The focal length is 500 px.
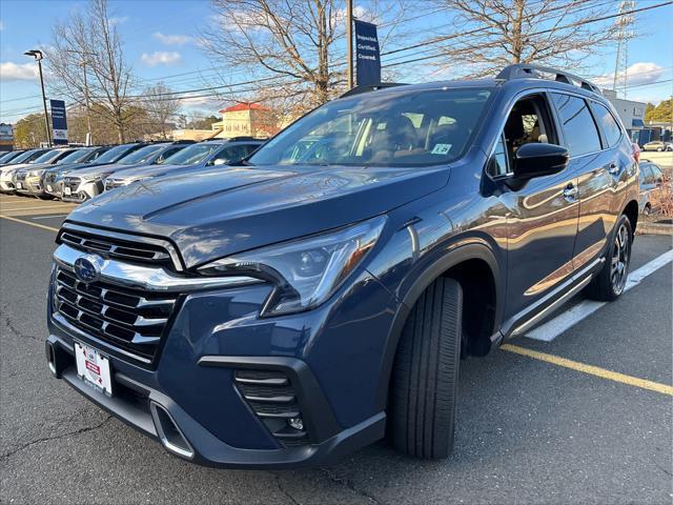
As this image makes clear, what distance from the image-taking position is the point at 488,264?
240 cm

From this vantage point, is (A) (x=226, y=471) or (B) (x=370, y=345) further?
(A) (x=226, y=471)

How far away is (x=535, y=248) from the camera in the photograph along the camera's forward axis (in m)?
2.85

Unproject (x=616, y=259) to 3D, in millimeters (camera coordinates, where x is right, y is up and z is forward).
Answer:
(2633, -64, 4676)

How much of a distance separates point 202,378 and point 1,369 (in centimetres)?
249

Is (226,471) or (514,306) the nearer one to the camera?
(226,471)

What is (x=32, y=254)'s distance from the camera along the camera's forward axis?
7.29 metres

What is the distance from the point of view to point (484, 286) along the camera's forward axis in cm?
254

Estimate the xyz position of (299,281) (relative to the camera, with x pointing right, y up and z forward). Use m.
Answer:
(-0.13, -0.10, 1.69)

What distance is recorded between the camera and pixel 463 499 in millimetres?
2078

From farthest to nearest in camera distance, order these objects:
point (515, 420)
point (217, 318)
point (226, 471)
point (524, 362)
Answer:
point (524, 362)
point (515, 420)
point (226, 471)
point (217, 318)

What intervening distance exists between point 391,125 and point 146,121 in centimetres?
3634

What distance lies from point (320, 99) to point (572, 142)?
55.2ft

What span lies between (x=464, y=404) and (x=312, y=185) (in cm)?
158

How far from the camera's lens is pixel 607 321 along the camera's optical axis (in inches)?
167

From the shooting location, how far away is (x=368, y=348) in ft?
5.95

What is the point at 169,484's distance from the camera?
7.16 ft

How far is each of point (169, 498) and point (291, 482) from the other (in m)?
0.51

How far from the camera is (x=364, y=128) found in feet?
10.1

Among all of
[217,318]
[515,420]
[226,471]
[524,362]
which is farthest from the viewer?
[524,362]

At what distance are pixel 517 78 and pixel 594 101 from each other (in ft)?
4.86

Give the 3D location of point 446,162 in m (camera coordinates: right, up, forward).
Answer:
(0.54, 0.44, 2.44)

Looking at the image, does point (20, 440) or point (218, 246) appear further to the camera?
point (20, 440)
